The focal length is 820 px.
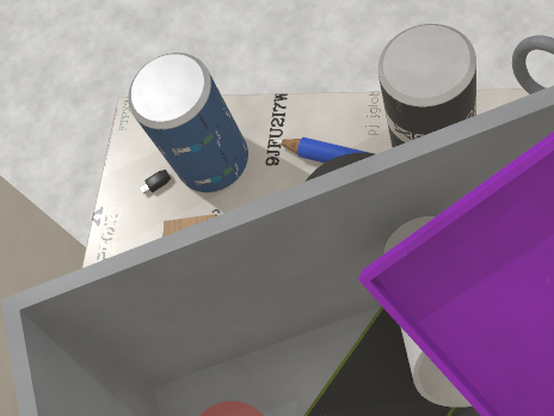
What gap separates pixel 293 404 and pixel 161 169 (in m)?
0.24

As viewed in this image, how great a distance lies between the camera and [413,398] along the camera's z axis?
1.628ft

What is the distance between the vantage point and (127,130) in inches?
29.71

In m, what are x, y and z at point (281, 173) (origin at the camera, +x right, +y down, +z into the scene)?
(0.003, -0.029, 0.701)

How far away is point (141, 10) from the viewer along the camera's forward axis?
188.7cm

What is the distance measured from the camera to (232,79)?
5.754ft

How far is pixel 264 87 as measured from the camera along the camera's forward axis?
1.73 meters

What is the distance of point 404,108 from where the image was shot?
0.57 m

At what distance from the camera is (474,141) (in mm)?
441

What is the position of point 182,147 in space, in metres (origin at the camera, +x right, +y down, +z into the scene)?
(-0.073, -0.047, 0.630)

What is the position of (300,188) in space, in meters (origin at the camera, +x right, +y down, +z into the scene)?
(0.012, -0.011, 0.444)

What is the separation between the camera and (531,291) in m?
0.39

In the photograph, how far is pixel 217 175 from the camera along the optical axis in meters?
0.68
